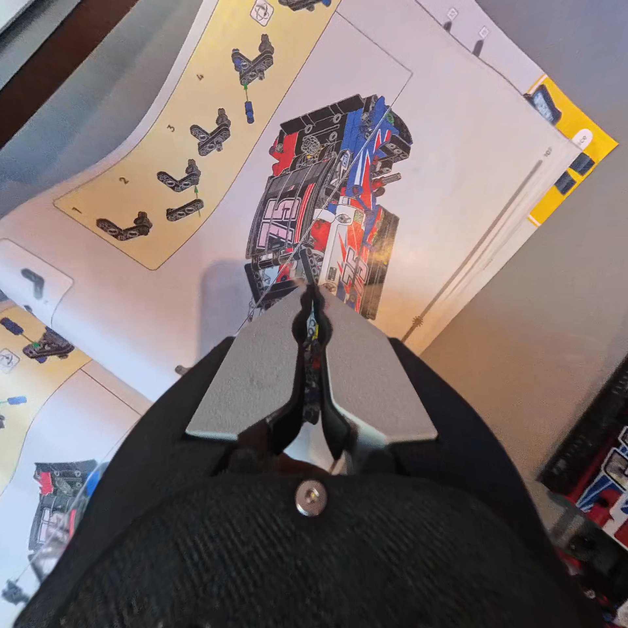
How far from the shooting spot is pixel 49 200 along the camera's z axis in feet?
0.41

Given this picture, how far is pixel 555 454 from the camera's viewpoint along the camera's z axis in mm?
164

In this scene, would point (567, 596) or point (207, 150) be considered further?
point (207, 150)

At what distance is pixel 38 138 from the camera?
0.15 meters

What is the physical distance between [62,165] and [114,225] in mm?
72

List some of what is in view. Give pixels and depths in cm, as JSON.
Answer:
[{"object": "open instruction booklet", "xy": [442, 170], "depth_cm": 14.3}]

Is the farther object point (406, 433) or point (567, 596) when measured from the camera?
point (406, 433)

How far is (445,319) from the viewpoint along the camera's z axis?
0.15 metres

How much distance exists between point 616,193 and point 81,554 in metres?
0.25

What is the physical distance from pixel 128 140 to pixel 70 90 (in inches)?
1.58

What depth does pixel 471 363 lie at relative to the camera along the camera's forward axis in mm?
158

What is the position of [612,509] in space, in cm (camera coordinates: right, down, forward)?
(15.8, 10.4, 14.0)

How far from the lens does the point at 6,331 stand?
133 mm

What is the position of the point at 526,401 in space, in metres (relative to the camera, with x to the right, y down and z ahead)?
(0.129, 0.053, 0.160)

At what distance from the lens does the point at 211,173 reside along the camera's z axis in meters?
0.14

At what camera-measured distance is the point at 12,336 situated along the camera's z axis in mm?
133

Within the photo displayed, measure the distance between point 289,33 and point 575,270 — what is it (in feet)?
0.66

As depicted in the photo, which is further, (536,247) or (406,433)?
(536,247)
